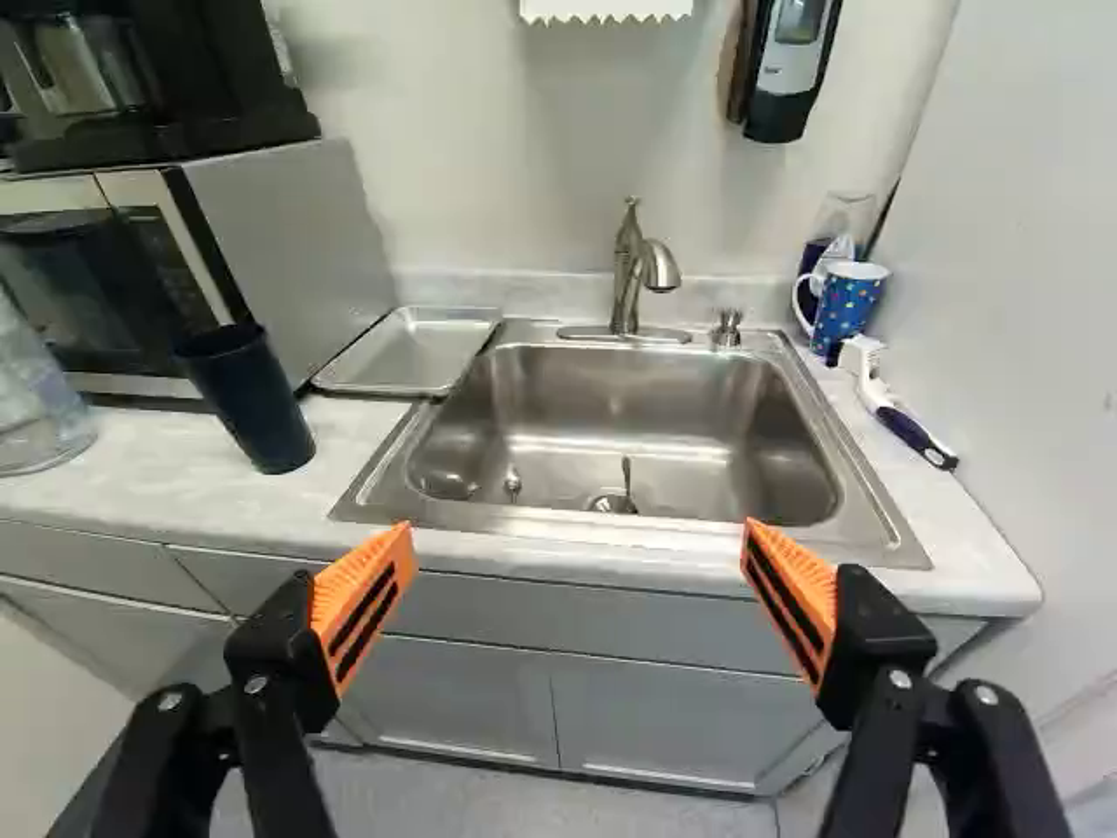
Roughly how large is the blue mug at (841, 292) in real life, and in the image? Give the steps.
Physical span ≈ 11.4 cm
Endpoints: (827, 263), (861, 331)
Apparent span = √((861 − 827)² + (331 − 263)²) = 76 px
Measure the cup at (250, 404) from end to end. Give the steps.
Physical span ≈ 16.9 cm
Endpoints: (213, 330), (284, 472)
Apparent span = √((284 − 213)² + (472 − 330)²) = 159 px
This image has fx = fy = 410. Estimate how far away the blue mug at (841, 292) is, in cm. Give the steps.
Distance from the camera = focal length × physical span / apparent span = 410 × 11.4 / 76 = 61.5 cm
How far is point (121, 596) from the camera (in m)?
0.545
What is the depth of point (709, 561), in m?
0.388
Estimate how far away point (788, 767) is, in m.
0.641
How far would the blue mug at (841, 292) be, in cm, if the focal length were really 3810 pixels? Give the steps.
Distance from the camera = focal length × physical span / apparent span = 3810 × 11.4 / 76 = 571.5 cm
